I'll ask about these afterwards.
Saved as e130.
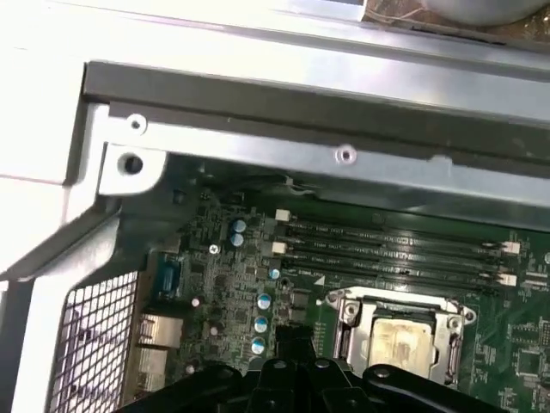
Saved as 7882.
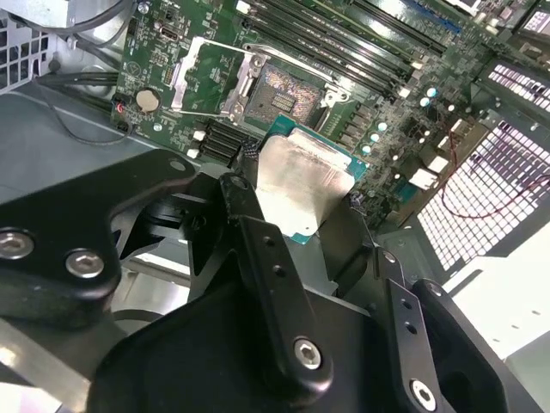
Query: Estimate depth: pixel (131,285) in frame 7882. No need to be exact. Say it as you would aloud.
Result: Forty-one centimetres
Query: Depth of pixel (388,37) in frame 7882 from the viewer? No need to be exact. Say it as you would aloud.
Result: Twenty-seven centimetres
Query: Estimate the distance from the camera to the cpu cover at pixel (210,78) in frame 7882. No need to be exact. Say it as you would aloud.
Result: Thirty centimetres
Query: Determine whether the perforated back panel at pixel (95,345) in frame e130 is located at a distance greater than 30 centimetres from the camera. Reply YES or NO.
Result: NO
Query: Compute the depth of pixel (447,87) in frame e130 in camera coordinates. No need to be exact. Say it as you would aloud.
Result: Twenty-six centimetres
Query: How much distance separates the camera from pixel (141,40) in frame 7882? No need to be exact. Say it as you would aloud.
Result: Twenty-eight centimetres
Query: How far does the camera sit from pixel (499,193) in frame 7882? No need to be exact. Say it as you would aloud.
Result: Twenty-five centimetres
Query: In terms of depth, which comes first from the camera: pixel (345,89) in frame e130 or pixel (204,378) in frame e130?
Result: Pixel (204,378) in frame e130
